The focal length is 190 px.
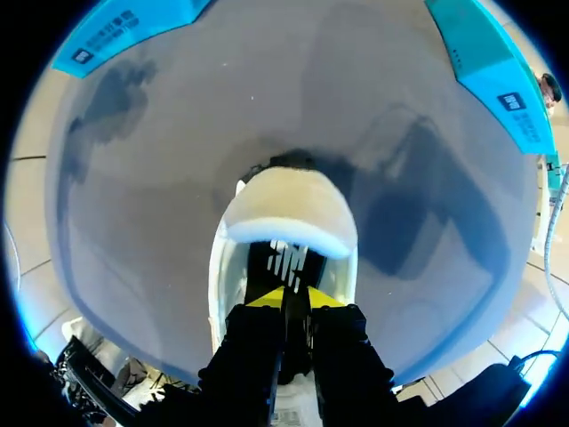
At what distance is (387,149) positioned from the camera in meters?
0.167

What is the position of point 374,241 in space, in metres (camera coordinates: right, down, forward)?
(0.081, 0.024, 0.184)

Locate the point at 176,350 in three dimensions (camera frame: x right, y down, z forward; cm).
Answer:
(-19.9, 21.8, 20.2)

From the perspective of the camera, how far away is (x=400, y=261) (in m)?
0.191

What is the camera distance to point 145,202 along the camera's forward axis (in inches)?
6.31

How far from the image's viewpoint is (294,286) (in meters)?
0.130

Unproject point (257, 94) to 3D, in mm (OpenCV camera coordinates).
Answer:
(-38, -120, 150)

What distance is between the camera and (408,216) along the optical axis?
0.181 meters

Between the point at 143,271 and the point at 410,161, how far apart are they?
0.348m

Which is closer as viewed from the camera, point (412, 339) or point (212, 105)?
point (212, 105)

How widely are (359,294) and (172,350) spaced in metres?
0.309

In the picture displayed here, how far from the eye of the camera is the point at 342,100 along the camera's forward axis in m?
0.156

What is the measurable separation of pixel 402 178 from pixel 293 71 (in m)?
0.159

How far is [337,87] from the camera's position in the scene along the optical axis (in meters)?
0.153

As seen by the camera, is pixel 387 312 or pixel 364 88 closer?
pixel 364 88

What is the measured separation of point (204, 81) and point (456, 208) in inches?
13.57

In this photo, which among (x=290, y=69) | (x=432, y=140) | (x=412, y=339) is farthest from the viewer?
(x=412, y=339)

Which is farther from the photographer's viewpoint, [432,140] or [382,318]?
[382,318]

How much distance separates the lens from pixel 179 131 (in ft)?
0.493

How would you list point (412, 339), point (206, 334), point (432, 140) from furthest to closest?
point (412, 339), point (206, 334), point (432, 140)

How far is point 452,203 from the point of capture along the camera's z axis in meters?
0.183

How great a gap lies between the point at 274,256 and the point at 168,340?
259mm

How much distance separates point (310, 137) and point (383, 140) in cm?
7.6
